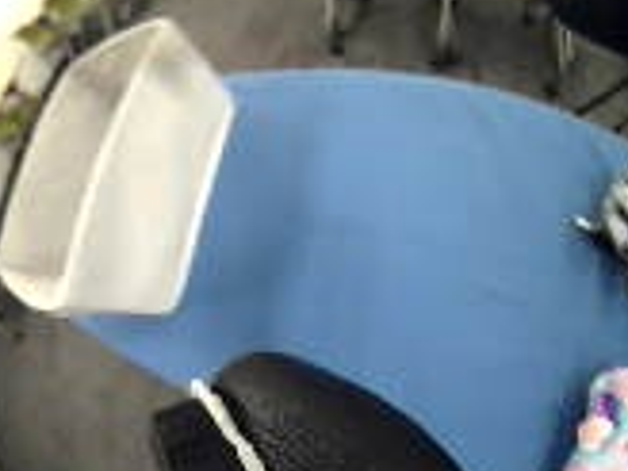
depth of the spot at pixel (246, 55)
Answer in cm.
I'd say 142.2 centimeters.
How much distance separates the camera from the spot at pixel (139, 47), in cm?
Its depth is about 30.3 centimeters.
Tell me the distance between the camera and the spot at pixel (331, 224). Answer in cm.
Estimated at 33.4 centimeters.
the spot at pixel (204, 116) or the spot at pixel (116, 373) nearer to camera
the spot at pixel (204, 116)
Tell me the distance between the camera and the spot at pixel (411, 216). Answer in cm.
32.0 centimeters, roughly.
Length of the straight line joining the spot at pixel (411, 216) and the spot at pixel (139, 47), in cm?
38.8 centimeters or so.
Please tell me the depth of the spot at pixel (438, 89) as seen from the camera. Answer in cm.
The spot at pixel (438, 89) sits about 35.0 centimeters away.
